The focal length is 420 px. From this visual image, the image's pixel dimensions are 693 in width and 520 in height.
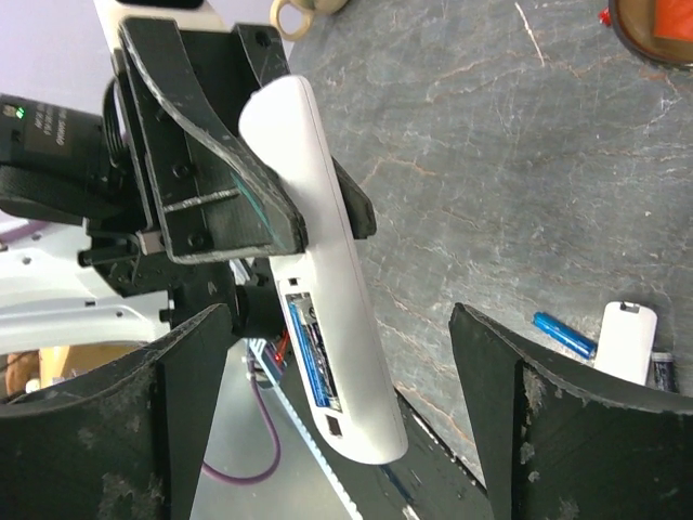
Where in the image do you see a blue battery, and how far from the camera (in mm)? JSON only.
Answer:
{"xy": [563, 334], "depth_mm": 274}

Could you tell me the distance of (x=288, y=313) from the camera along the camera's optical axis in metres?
0.163

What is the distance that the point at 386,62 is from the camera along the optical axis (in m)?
0.452

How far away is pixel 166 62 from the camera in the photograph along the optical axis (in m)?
0.165

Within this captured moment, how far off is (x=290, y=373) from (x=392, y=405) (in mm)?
366

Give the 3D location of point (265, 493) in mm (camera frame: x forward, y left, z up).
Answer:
(504, 95, -279)

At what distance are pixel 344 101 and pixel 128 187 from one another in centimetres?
31.4

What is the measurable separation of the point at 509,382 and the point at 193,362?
0.262ft

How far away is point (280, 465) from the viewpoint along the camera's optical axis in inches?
19.23

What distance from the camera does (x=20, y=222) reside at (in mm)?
292

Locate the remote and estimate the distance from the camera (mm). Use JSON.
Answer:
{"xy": [325, 271], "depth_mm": 142}

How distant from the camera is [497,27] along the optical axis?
1.162 feet

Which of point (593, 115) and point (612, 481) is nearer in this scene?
point (612, 481)

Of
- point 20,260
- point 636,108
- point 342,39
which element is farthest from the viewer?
point 342,39

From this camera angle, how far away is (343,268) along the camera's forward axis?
142 mm

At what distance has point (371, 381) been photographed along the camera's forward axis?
0.478 feet

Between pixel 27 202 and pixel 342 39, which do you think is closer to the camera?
pixel 27 202

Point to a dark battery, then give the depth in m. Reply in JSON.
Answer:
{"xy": [663, 372], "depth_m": 0.232}

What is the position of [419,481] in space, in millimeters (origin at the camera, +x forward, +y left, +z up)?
(348, -62, -183)

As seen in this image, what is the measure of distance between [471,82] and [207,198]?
291 millimetres
